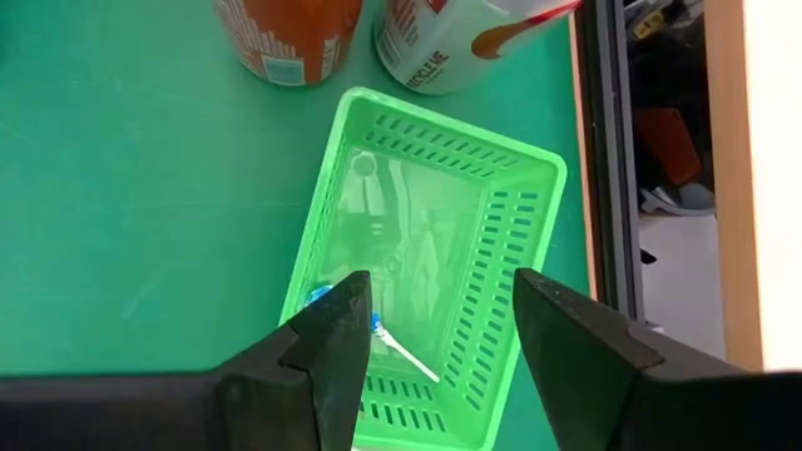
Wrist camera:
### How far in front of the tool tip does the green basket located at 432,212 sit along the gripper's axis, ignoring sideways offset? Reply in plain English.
Along where the gripper points, the separation between its tips and the green basket located at 432,212 is 0.133 meters.

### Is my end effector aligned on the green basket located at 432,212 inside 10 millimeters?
no

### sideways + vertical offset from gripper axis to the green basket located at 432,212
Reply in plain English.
The sideways and vertical offset from the gripper's axis to the green basket located at 432,212 is 0.009 meters right and 0.022 meters down.

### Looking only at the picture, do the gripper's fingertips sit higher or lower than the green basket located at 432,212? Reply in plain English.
The gripper's fingertips are lower in the picture.

